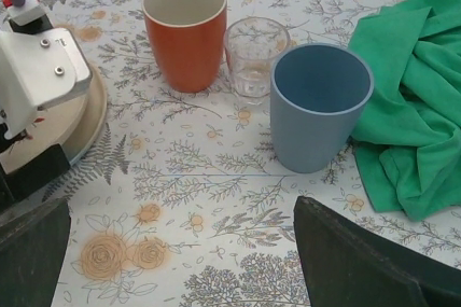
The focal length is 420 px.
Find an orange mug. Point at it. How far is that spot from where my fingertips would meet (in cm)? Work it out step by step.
Where the fingertips would meet: pixel (180, 208), depth ≈ 14.9 cm
Orange mug: pixel (185, 5), depth ≈ 43.8 cm
Ahead = object depth - fingertip depth = 43.8 - 14.9 = 28.9 cm
Right of the fingertips ≈ 0.3 cm
Down from the fingertips ≈ -17.2 cm
Straight-line distance = sqrt(ahead^2 + right^2 + down^2) = sqrt(28.9^2 + 0.3^2 + (-17.2)^2) = 33.6 cm
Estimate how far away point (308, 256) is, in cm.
13.2
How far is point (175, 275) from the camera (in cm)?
35.7
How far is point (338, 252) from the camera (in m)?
0.105
